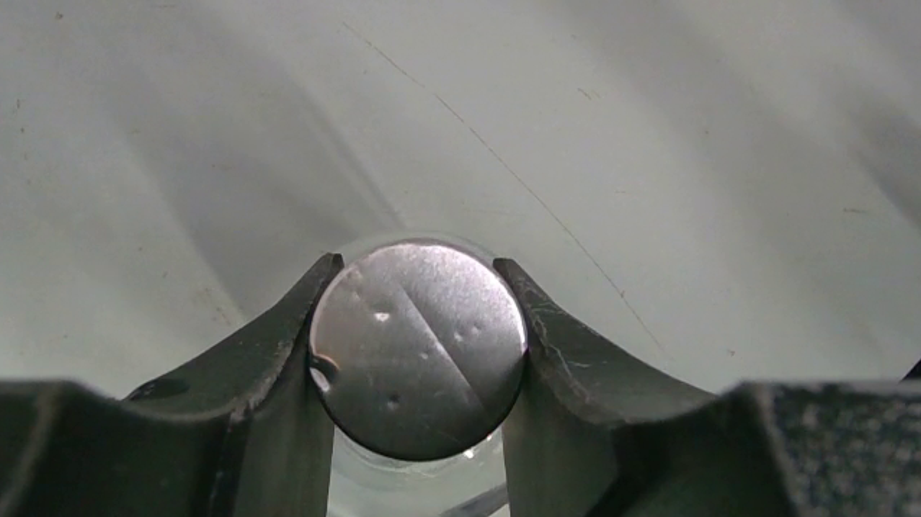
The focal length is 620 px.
Are my finger tips less than 0.1 metres off from the round silver cap at column 418, row 331? Answer in JSON.
Answer:
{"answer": true}
